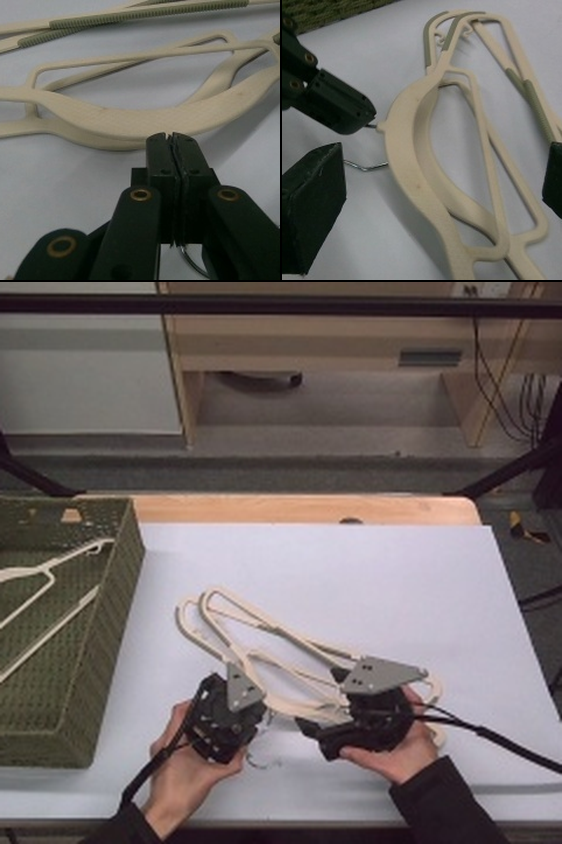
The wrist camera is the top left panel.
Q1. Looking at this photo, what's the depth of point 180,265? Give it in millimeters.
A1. Approx. 126 millimeters

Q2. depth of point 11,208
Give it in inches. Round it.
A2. Approx. 6 inches

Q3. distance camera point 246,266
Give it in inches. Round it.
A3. Approx. 2 inches

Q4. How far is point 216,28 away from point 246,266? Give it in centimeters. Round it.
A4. Approx. 18 centimeters

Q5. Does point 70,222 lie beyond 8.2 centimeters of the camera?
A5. Yes

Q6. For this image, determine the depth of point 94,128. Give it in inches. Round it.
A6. Approx. 4 inches

